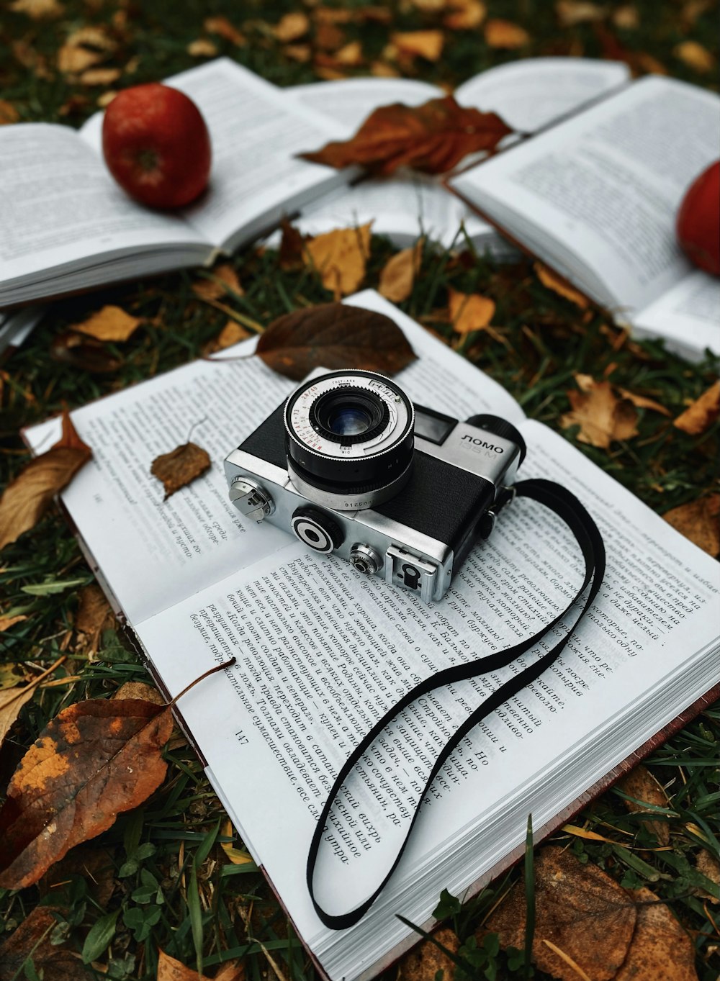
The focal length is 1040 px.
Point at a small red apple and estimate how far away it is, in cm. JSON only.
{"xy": [157, 145], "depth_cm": 57.1}
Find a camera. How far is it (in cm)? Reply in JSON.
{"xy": [378, 478], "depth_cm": 40.4}
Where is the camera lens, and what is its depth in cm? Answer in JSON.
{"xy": [349, 438], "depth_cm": 39.9}
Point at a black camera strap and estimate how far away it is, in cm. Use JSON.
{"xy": [476, 667], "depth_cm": 41.4}
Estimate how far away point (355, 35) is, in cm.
83.7
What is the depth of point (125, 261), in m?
0.57
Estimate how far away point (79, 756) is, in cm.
40.0
